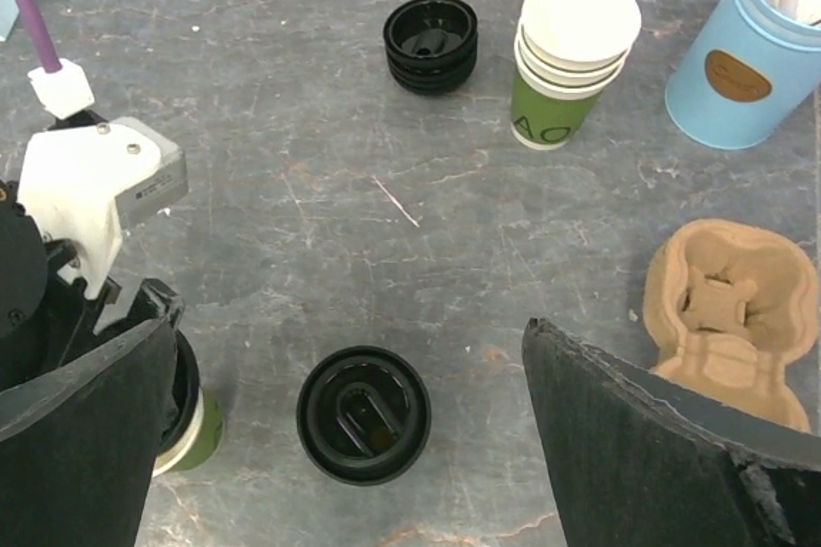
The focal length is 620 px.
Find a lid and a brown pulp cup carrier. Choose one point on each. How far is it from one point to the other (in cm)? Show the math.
Lid: at (363, 399), depth ≈ 39.9 cm
Brown pulp cup carrier: at (733, 277), depth ≈ 48.1 cm
Offset in the image plane ≈ 30.1 cm
Depth offset = 48.1 - 39.9 = 8.2 cm
Distance = √(offset in the image plane² + depth offset²) = √(30.1² + 8.2²) = 31.2 cm
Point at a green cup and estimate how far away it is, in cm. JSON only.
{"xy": [551, 106], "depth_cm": 51.9}
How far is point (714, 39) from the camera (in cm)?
51.0
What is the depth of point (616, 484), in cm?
9.8
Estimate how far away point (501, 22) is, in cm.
65.5
